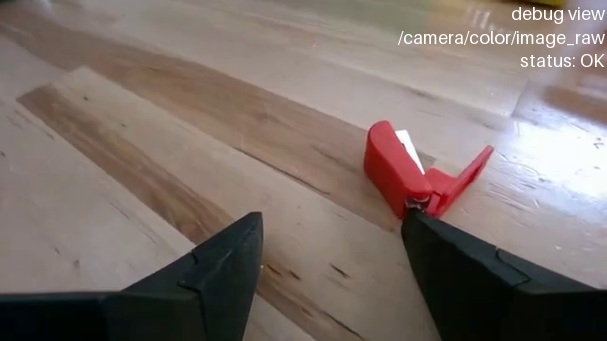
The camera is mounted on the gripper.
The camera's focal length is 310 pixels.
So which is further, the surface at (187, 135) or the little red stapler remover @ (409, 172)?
the surface at (187, 135)

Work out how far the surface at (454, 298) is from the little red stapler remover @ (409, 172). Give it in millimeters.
40 mm

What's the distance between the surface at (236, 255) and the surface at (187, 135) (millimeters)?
79 mm

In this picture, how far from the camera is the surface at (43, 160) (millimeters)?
130 mm

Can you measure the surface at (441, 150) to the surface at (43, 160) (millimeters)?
168 mm

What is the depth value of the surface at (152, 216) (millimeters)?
113 mm

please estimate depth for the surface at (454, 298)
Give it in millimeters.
76 mm

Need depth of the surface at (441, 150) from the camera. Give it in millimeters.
127 mm

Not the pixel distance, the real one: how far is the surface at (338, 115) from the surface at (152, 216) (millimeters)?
88 mm

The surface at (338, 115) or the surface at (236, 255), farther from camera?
the surface at (338, 115)

